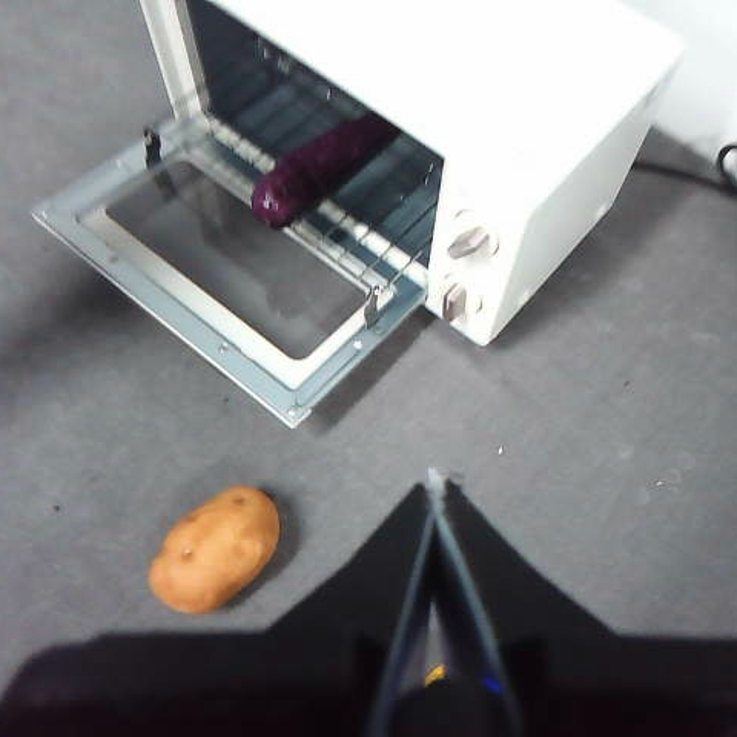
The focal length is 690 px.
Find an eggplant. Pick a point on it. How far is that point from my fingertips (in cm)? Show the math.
Where the fingertips would meet: pixel (437, 499), depth ~ 13.4 cm
Eggplant: pixel (313, 169), depth ~ 53.2 cm
Forward = object depth - fingertip depth = 53.2 - 13.4 = 39.8 cm
Right of the fingertips ~ -9.5 cm
Down from the fingertips ~ -17.7 cm
Distance = sqrt(forward**2 + right**2 + down**2) = sqrt(39.8**2 + (-9.5)**2 + (-17.7)**2) = 44.6 cm
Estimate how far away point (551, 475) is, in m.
0.560
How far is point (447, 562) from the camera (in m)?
0.103
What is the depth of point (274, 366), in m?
0.526
